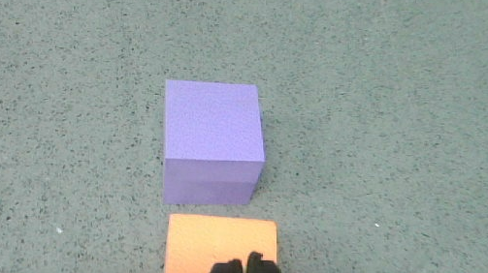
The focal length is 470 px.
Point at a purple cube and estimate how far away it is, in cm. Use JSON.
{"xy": [213, 126], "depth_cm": 29.8}
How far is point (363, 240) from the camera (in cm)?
34.4
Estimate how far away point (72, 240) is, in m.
0.309
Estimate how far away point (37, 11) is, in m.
0.403
